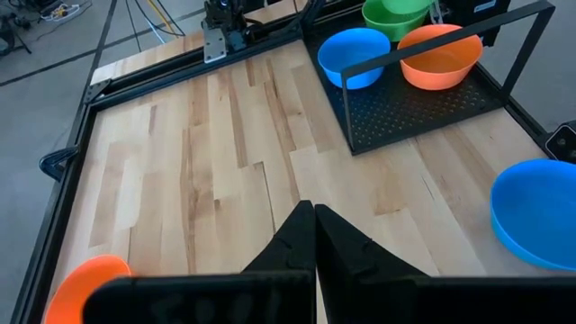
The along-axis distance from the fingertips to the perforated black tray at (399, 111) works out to 0.361 m.
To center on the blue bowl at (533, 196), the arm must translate right.
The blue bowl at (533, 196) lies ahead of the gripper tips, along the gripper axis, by 0.211 m.
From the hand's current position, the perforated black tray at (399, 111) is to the right.
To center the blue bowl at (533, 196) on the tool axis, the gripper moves 0.275 m to the right and 0.095 m down.
